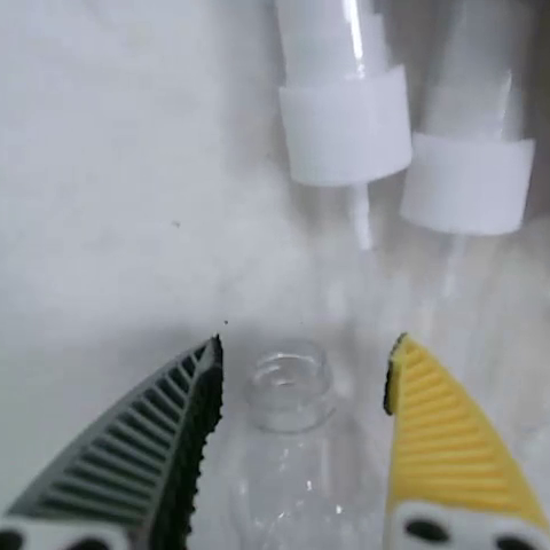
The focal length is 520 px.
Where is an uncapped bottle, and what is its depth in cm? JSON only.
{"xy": [288, 402], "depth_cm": 16.1}
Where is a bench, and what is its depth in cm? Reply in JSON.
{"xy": [36, 173], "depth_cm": 12.2}
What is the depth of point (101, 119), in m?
0.118
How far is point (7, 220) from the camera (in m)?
0.127
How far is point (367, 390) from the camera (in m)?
0.160
